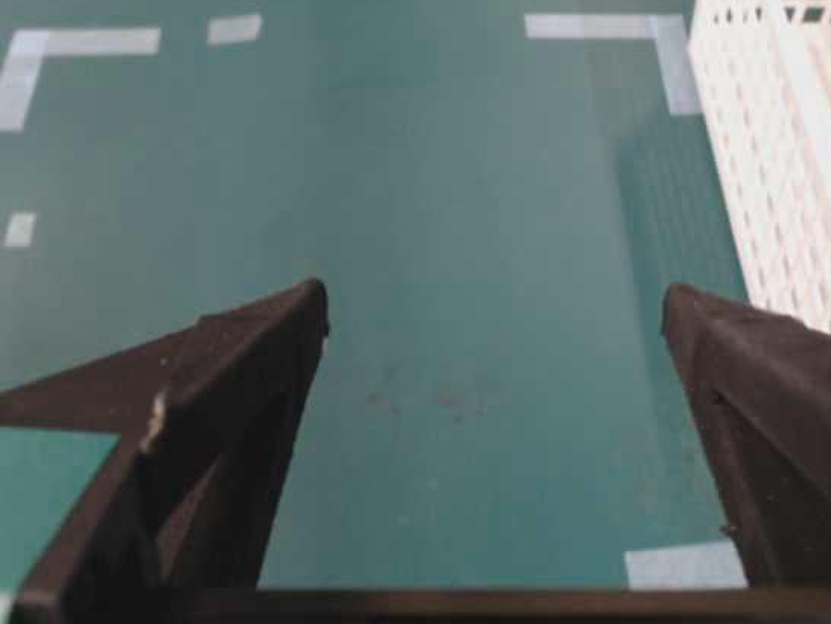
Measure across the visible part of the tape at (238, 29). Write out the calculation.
Physical size: about 2.8 cm
Edges: (208, 33), (261, 27)
Size in pixels = sqrt((261 - 208)^2 + (33 - 27)^2) = 53 px
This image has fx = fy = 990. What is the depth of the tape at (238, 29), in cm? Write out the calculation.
Depth = focal length * physical size / size in pixels = 990 * 2.8 / 53 = 52.3 cm
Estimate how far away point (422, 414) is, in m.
0.404
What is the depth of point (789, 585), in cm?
11.5
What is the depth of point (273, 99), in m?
0.494
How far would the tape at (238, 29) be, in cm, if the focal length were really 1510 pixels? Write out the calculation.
Depth = focal length * physical size / size in pixels = 1510 * 2.8 / 53 = 79.8 cm
